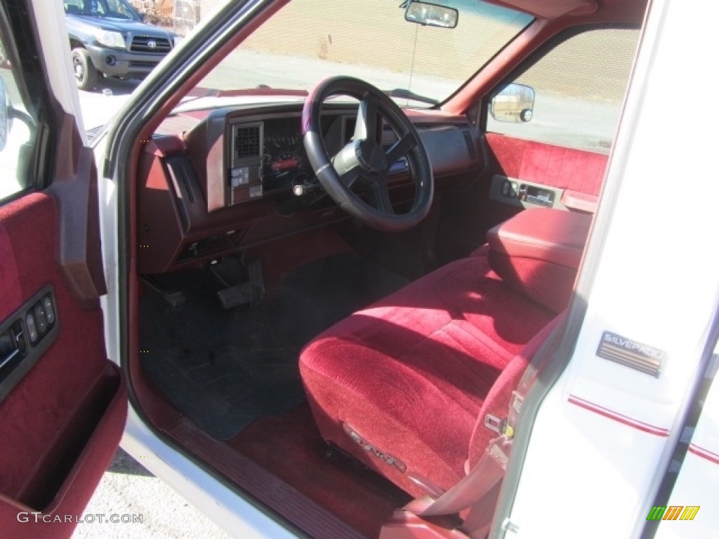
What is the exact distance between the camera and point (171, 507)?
1.98 m

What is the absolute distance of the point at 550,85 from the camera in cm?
283

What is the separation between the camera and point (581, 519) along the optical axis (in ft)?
3.11

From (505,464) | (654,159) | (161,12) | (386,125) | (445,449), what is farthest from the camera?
(161,12)

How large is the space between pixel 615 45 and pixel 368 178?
1383 mm

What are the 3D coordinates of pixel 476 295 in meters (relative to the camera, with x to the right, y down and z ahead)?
(0.43, 0.09, 2.16)

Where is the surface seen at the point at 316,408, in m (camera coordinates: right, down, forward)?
(-0.13, 0.41, 1.74)

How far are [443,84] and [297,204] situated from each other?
144 cm

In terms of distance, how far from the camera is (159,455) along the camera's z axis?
180 centimetres

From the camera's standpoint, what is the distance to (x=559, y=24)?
2.67m

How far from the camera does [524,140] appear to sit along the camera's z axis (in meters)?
3.02

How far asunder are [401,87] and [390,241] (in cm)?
80

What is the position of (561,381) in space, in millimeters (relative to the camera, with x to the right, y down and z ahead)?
(324, 180, 938)

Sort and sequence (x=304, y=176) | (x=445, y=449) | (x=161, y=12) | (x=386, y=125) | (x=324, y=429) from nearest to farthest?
(x=445, y=449) → (x=324, y=429) → (x=304, y=176) → (x=386, y=125) → (x=161, y=12)

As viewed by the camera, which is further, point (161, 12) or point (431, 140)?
point (161, 12)

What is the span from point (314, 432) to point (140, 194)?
102 cm

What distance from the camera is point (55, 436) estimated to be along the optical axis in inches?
54.6

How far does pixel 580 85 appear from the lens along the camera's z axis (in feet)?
8.83

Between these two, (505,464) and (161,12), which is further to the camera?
(161,12)

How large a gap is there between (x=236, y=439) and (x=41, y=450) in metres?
0.76

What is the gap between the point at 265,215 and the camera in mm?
2260

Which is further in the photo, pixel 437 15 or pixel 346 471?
pixel 437 15

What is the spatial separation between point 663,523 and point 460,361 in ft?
2.92
